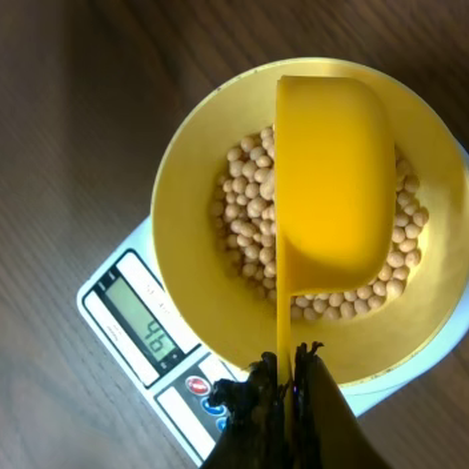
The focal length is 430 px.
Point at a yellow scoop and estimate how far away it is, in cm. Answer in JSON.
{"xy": [335, 171], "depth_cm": 10.3}
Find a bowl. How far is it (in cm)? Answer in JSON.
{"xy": [376, 340], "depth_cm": 17.0}
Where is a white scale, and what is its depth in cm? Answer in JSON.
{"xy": [171, 367], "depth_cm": 24.8}
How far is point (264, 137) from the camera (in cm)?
18.3
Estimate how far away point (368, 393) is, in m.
0.21
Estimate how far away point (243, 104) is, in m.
0.17
